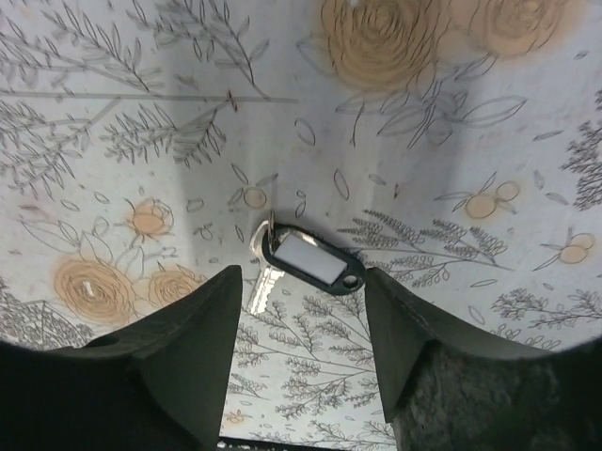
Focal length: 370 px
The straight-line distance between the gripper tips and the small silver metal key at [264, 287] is 0.028 metres.
